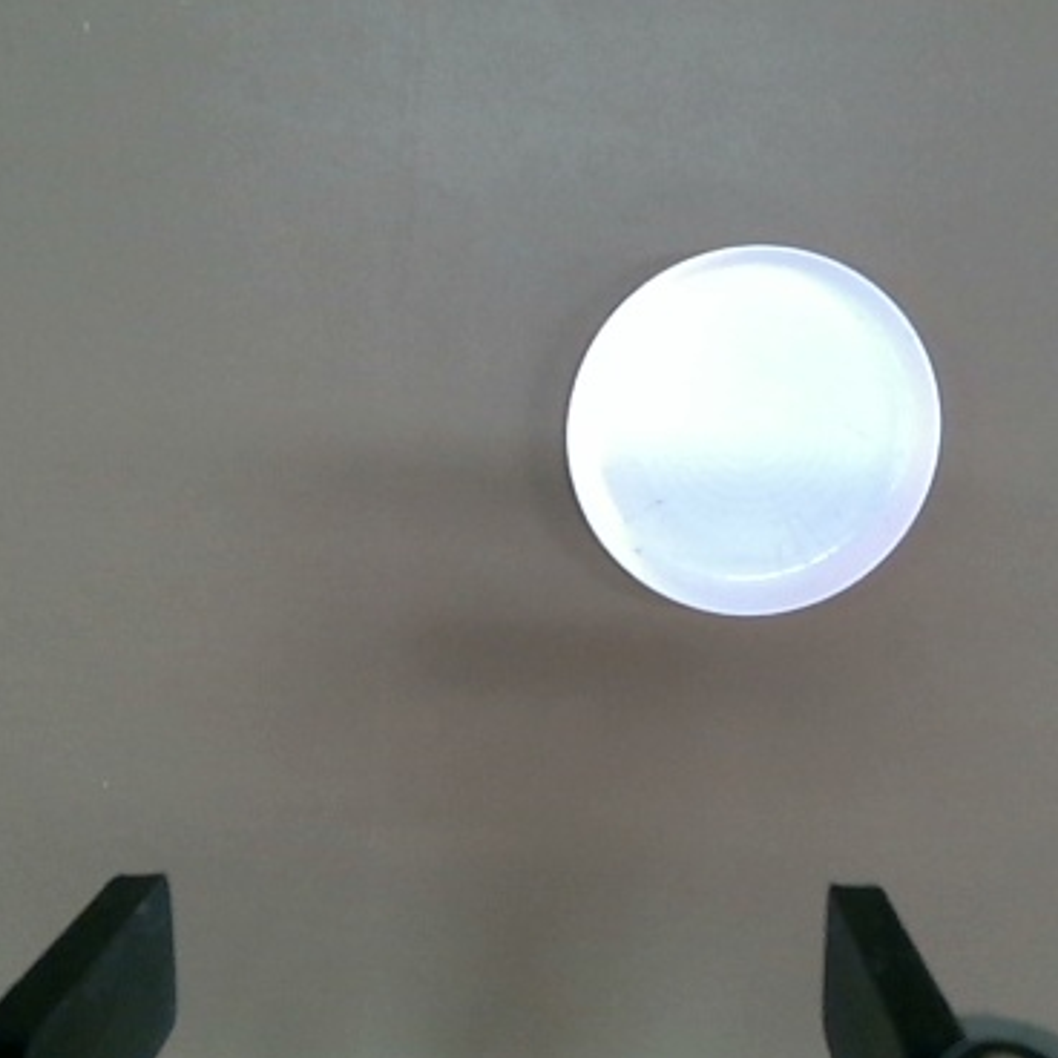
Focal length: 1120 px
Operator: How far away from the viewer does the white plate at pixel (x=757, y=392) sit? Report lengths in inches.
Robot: 22.1 inches
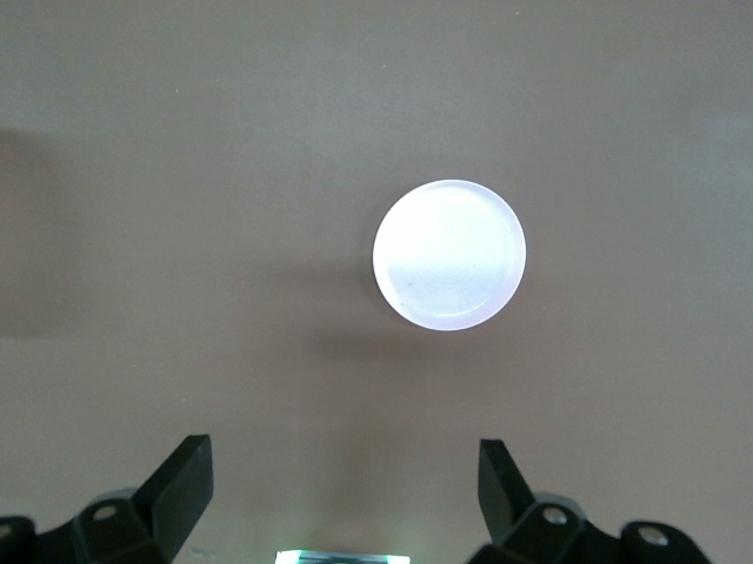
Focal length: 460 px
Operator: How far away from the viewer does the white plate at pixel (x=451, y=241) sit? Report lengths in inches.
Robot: 22.1 inches
